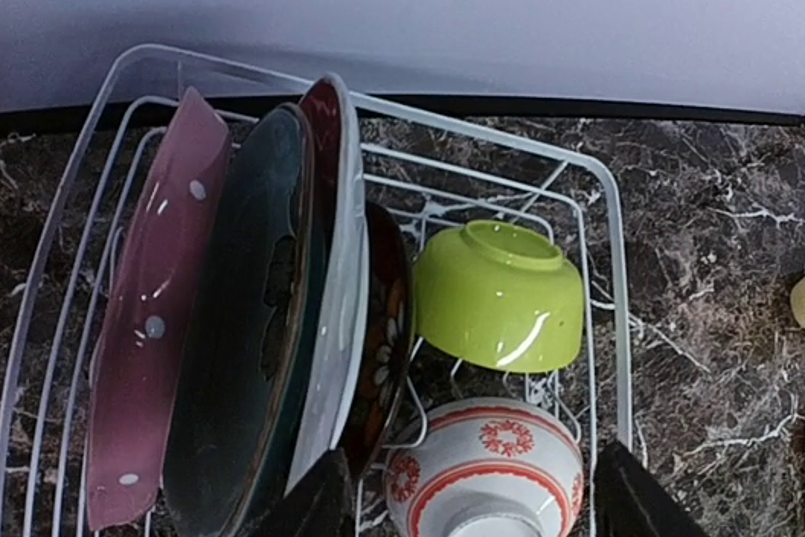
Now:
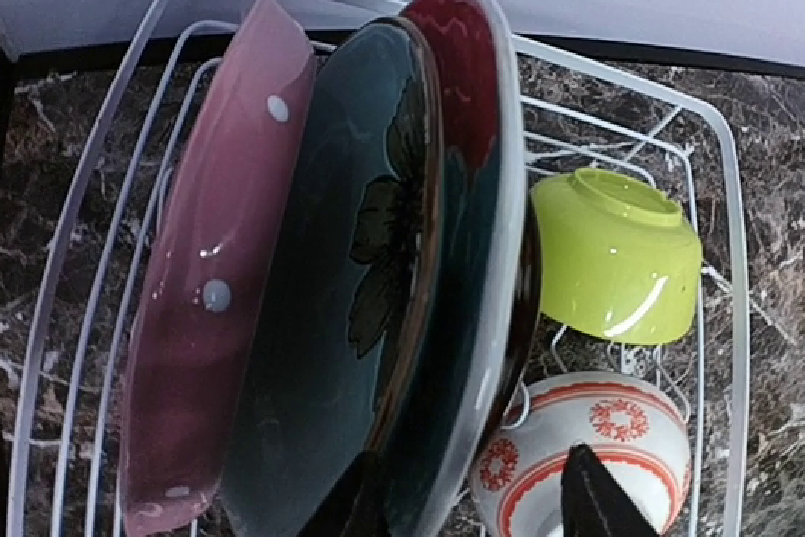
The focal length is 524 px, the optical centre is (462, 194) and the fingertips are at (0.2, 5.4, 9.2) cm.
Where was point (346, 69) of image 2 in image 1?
[256, 151]
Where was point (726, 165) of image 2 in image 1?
[611, 210]
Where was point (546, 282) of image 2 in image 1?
[442, 322]
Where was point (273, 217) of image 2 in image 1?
[196, 271]
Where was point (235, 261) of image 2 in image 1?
[168, 302]
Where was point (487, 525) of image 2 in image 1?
[402, 536]
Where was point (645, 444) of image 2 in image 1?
[531, 459]
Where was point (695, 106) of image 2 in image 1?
[579, 159]
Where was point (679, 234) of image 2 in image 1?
[561, 276]
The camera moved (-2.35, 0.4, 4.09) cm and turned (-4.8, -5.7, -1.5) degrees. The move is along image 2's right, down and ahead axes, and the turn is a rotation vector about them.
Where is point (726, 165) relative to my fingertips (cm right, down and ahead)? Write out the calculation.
Same point in image 1: (611, 210)
Lens distortion: too large to triangulate
Depth ≈ 27.1 cm
Right of the camera ≈ 14.9 cm
Down from the camera ≈ -1.6 cm
Offset = (right, down, depth) - fingertips = (14.9, -1.6, 27.1) - (0.2, 5.4, 9.2) = (14.7, -7.0, 17.9) cm
Between the fingers? no
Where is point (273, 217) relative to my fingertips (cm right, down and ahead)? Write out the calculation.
Same point in image 1: (196, 271)
Lens distortion: too large to triangulate
Depth ≈ 10.9 cm
Right of the camera ≈ -4.1 cm
Down from the camera ≈ 0.5 cm
Offset = (right, down, depth) - fingertips = (-4.1, 0.5, 10.9) - (0.2, 5.4, 9.2) = (-4.3, -4.9, 1.7) cm
Between the fingers? no
